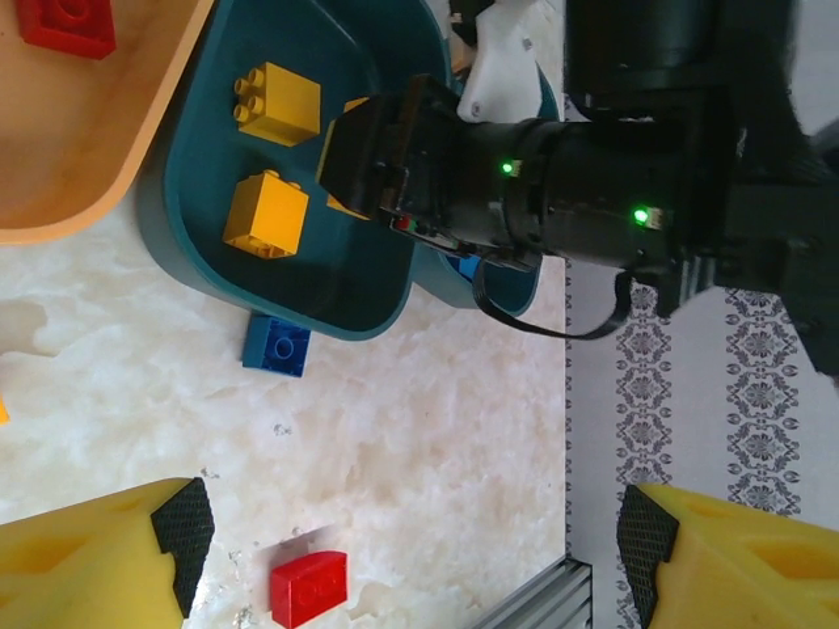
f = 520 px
What is the two-direction offset between the gripper axis and the red lego at column 307, row 586?
Answer: Left by 6.7 centimeters / down by 22.1 centimeters.
Give the lateral move that would center the gripper on the blue lego at column 275, row 343.
Answer: Left by 8.3 centimeters.
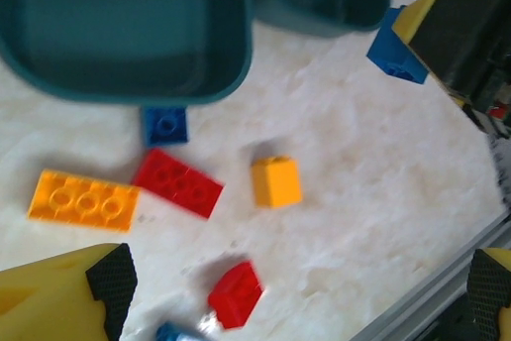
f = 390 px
Give the lateral move that would center the gripper on the red lego at column 162, row 174.
Answer: Left by 10.5 centimeters.
